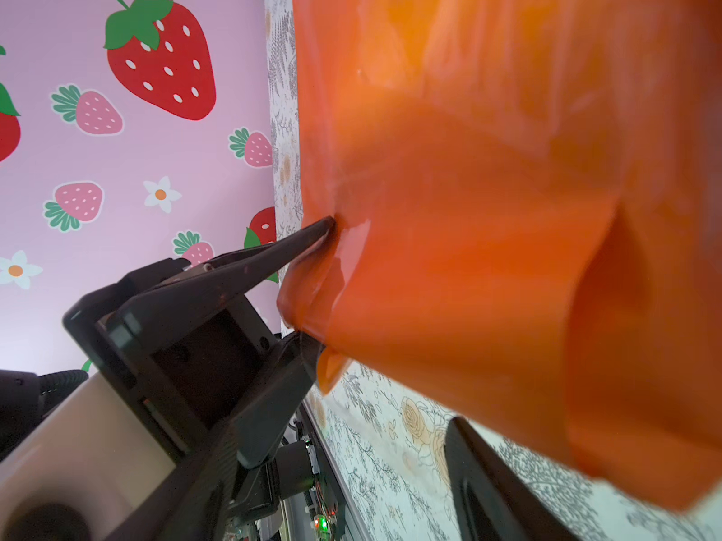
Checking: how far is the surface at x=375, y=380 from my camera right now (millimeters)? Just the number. 281
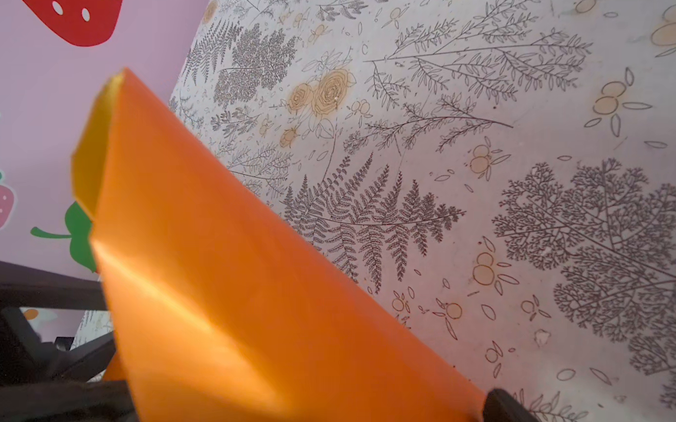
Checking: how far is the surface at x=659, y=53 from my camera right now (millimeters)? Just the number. 159
